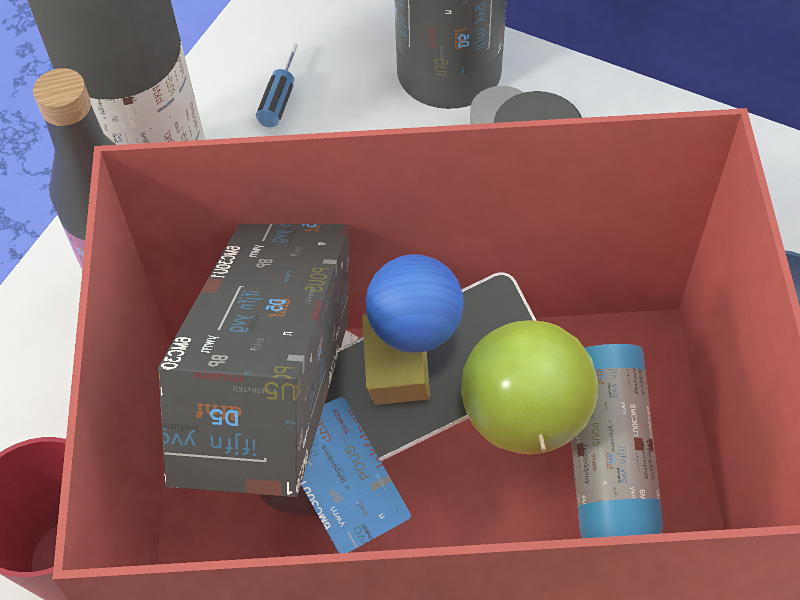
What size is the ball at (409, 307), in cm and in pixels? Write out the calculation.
Physical size ≈ 5.5 cm
Opposite edges: (380, 338), (448, 269)
Apparent size = √((448 − 380)² + (338 − 269)²) = 97 px
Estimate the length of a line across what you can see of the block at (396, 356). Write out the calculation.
Physical size ≈ 3.6 cm
Opposite edges: (365, 359), (426, 355)
Apparent size = √((426 − 365)² + (359 − 355)²) = 61 px
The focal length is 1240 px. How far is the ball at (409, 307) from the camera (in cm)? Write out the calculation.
Distance from the camera = focal length × physical size ÷ apparent size = 1240 × 5.5 ÷ 97 = 70.3 cm
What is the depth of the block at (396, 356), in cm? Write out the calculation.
Distance from the camera = focal length × physical size ÷ apparent size = 1240 × 3.6 ÷ 61 = 73.2 cm
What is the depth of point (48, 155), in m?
2.20
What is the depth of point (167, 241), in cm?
79.6
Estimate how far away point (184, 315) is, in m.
0.87
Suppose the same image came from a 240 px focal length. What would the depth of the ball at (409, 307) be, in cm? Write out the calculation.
Distance from the camera = focal length × physical size ÷ apparent size = 240 × 5.5 ÷ 97 = 13.6 cm
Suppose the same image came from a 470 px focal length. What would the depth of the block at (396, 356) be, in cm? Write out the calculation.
Distance from the camera = focal length × physical size ÷ apparent size = 470 × 3.6 ÷ 61 = 27.7 cm
